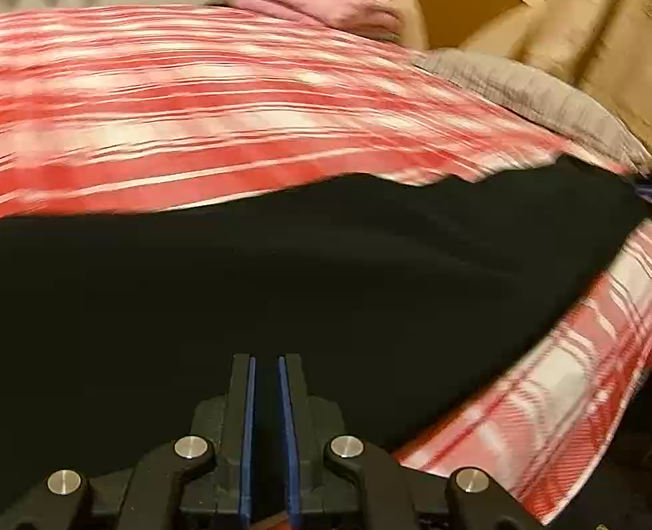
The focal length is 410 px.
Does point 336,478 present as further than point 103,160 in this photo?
No

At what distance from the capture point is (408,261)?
0.693ft

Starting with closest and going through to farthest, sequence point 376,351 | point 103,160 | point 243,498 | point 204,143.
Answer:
point 243,498
point 376,351
point 103,160
point 204,143

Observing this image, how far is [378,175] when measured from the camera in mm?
306

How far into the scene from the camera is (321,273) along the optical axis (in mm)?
186

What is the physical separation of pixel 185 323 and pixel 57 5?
7.140 feet

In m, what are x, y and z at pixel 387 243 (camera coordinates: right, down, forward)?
(0.033, -0.011, 0.219)

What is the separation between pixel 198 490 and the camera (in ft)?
0.215

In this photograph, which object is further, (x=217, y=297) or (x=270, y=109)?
(x=270, y=109)

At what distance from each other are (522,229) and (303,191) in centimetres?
17.3

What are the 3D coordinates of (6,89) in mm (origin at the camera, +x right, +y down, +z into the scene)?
(-314, -180, 295)

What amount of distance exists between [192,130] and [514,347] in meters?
0.268

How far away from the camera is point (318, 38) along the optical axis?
91.9 centimetres

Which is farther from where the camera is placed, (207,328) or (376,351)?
(376,351)

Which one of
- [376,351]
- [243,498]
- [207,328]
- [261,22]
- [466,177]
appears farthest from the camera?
[261,22]

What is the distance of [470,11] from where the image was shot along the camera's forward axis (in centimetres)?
108.1

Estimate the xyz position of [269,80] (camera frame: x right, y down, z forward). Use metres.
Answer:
(-0.062, -0.224, 0.464)

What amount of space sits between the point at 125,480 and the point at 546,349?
0.224 m

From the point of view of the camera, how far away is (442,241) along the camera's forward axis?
0.797ft

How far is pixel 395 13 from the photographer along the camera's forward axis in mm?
1224

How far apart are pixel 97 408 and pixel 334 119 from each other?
34.9 cm

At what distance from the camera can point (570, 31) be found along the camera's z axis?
812 millimetres

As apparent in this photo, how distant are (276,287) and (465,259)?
124 mm
